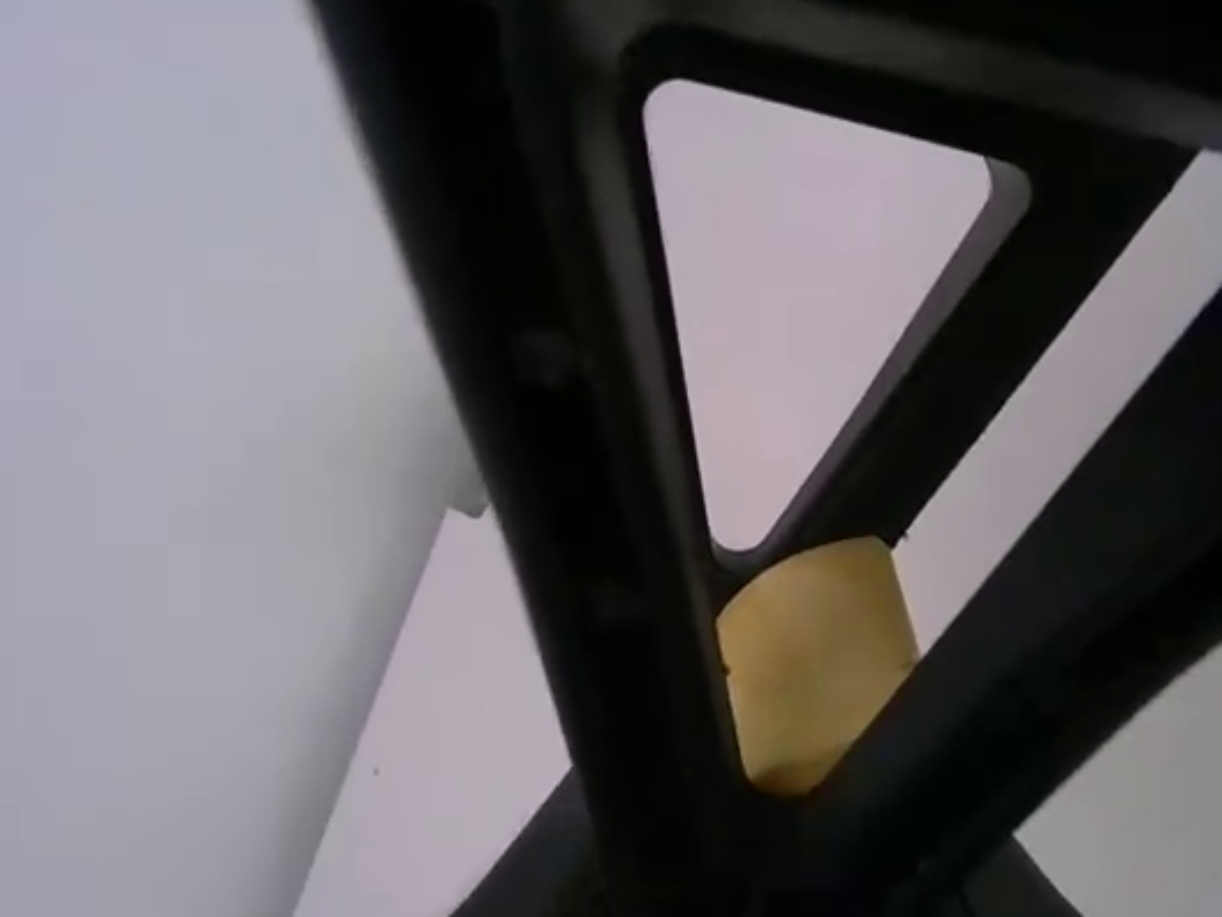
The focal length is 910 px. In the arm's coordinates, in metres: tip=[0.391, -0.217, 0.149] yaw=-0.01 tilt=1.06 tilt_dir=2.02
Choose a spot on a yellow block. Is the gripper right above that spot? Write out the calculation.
Yellow block: at (815, 665)
Going straight down, the gripper lands at: (1196, 823)
Offset right in the image ~ 0.019 m (measured in the arm's xy plane; from this camera angle, the point appears left of the landing spot)
Offset up in the image ~ 0.006 m
Image right, in the arm's axes = (cos(yaw), sin(yaw)) = (cos(-0.01), sin(-0.01)) = (1.000, -0.010)
Image up, in the arm's axes = (-sin(yaw), cos(yaw)) = (0.010, 1.000)
Move = offset right * image right + offset up * image up = 0.019 * (1.000, -0.010) + 0.006 * (0.010, 1.000) = (0.019, 0.006) m
Goal = tip + move = (0.391, -0.217) + (0.019, 0.006) = (0.410, -0.211) m
Length of the move = sqrt(0.019**2 + 0.006**2) = 0.01992 m
Lined up (within 0.02 m)? 0.01992 < 0.02, so yes
